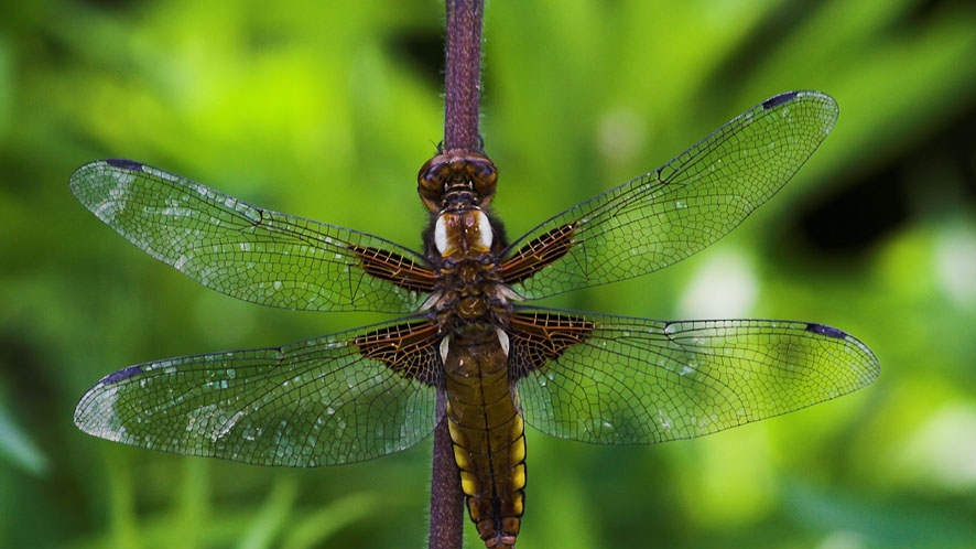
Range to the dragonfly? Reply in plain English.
15.4 centimeters.
